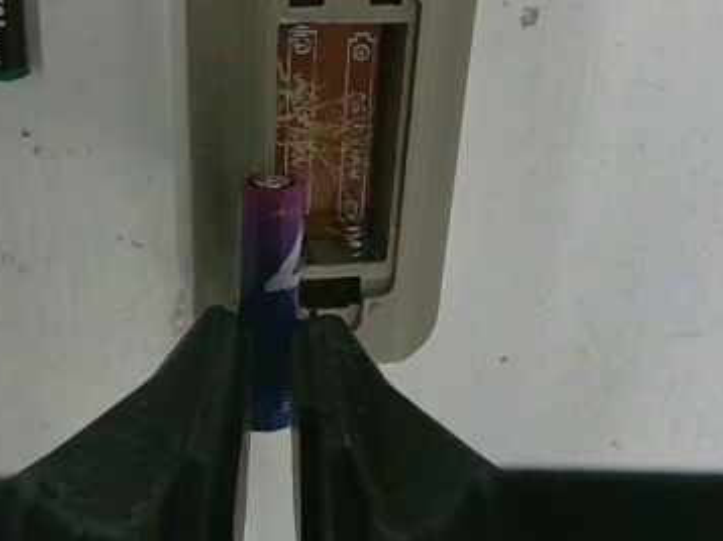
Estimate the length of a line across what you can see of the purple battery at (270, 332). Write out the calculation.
Actual span ≈ 4.2 cm
Opposite edges: (268, 431), (274, 176)
Span in the image = √((274 - 268)² + (431 - 176)²) = 255 px
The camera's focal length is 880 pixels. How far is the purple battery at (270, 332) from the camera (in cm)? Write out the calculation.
Depth = focal length · actual span / span in the image = 880 · 4.2 / 255 = 14.5 cm
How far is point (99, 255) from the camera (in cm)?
17.6
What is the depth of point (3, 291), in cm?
17.7
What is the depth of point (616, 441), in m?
0.226
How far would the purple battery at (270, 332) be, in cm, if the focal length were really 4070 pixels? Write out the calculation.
Depth = focal length · actual span / span in the image = 4070 · 4.2 / 255 = 67.0 cm
